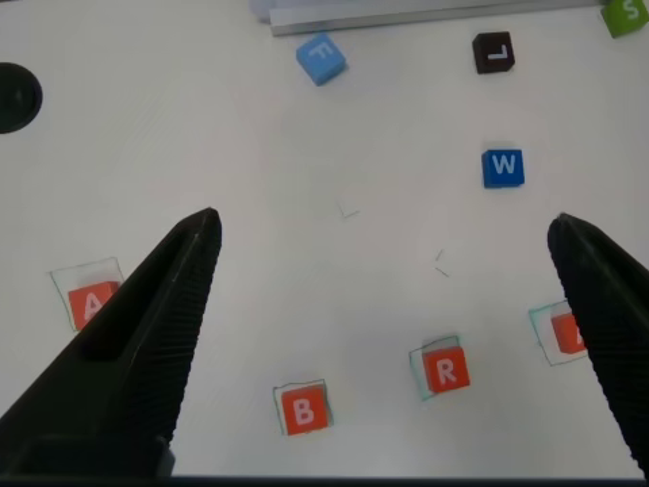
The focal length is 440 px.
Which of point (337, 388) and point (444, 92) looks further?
point (444, 92)

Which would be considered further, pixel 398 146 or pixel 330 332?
pixel 398 146

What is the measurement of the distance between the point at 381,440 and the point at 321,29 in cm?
33.9

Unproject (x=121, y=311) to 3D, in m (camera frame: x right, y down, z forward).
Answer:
(-0.041, 0.014, 0.089)

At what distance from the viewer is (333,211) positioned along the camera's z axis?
35.5 centimetres

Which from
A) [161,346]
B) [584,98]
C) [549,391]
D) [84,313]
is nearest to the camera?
[161,346]

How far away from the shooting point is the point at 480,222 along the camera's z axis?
360mm

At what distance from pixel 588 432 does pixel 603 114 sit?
277 mm

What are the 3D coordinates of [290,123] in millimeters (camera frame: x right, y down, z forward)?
(-28, -99, 362)

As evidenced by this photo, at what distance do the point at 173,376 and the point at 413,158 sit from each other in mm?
307

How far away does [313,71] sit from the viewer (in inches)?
13.99

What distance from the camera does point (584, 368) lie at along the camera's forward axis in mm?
349

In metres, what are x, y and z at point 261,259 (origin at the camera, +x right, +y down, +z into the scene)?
(-0.049, 0.012, 0.347)

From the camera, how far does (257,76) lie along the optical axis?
1.199 ft

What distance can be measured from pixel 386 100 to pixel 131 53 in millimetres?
212

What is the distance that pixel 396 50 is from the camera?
37.6 centimetres

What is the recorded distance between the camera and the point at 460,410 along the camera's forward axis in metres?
0.340

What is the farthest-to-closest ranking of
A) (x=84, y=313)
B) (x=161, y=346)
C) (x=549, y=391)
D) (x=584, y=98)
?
(x=584, y=98)
(x=549, y=391)
(x=84, y=313)
(x=161, y=346)

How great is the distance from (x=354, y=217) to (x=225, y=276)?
0.113 metres

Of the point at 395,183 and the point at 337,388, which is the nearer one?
the point at 337,388

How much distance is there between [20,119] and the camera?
35.0 cm

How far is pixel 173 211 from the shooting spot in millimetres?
348

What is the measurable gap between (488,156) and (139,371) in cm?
33.5
